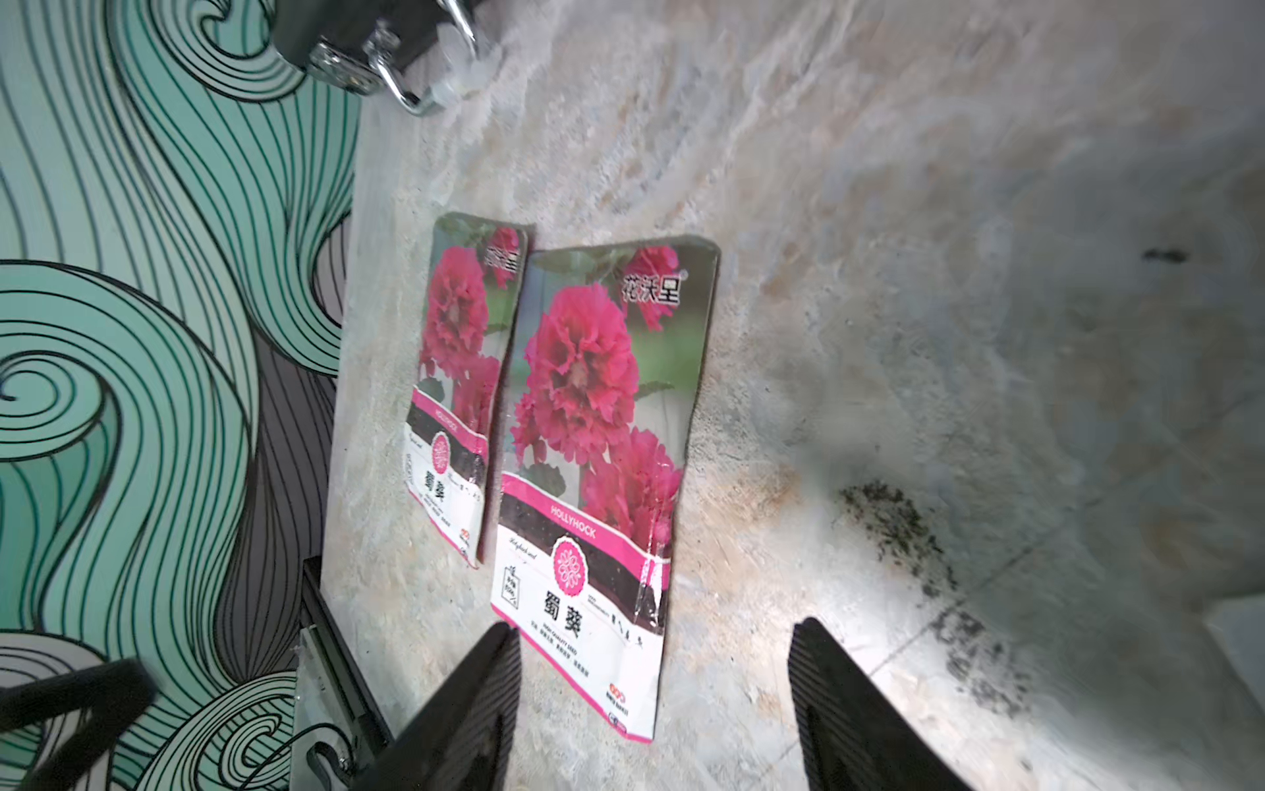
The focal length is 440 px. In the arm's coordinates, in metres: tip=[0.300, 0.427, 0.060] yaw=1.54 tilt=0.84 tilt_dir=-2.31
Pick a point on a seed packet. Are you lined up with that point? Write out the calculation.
Seed packet: pixel (613, 311)
Where the gripper would land if lowered vertically: (762, 575)
Gap right in the picture ≈ -0.061 m
Gap up in the picture ≈ 0.083 m
Picture right, in the arm's axes = (cos(yaw), sin(yaw)) = (cos(1.54), sin(1.54)) = (0.031, 1.000)
Picture up, in the arm's axes = (-sin(yaw), cos(yaw)) = (-1.000, 0.031)
Move = gap right × picture right + gap up × picture up = -0.061 × (0.031, 1.000) + 0.083 × (-1.000, 0.031) = (-0.085, -0.058) m
New position = tip + move = (0.300, 0.427) + (-0.085, -0.058) = (0.215, 0.369) m
Length of the move = √((-0.085)² + (-0.058)²) = 0.103 m
Lined up (within 0.02 m)? 0.103 ≥ 0.02, so no
